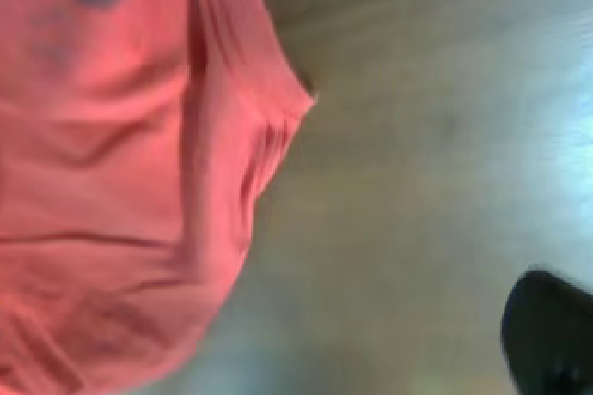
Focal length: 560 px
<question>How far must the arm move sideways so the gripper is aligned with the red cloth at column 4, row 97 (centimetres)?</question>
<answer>Centering the tool tip on the red cloth at column 4, row 97 calls for a sideways translation of 11.9 cm to the left.</answer>
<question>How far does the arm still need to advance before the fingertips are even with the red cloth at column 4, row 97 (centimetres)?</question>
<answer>In the gripper's forward direction, the gap from the tips to the red cloth at column 4, row 97 measures 18.5 cm.</answer>
